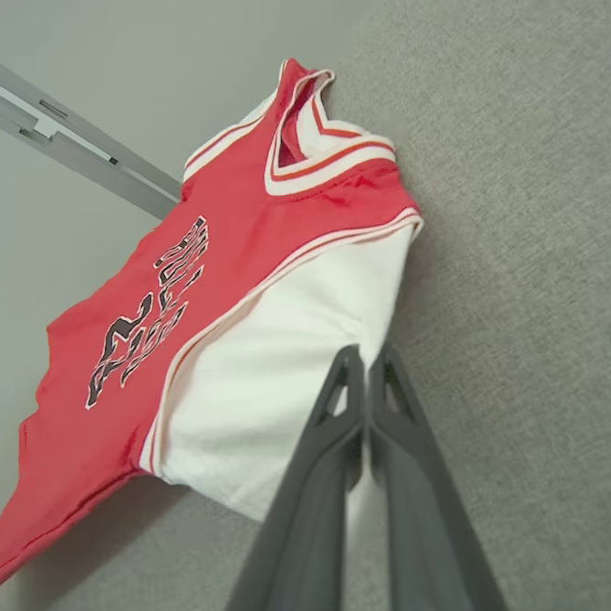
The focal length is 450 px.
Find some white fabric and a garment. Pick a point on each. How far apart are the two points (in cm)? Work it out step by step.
White fabric: pixel (251, 379), depth ~ 15.1 cm
Garment: pixel (291, 191), depth ~ 23.5 cm
Gap across the image ~ 8.9 cm
Depth gap = 23.5 - 15.1 = 8.4 cm
Total distance = sqrt(gap across the image**2 + depth gap**2) = sqrt(8.9**2 + 8.4**2) = 12.2 cm
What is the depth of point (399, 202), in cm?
18.5
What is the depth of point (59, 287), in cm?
82.4
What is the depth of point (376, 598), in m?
0.151
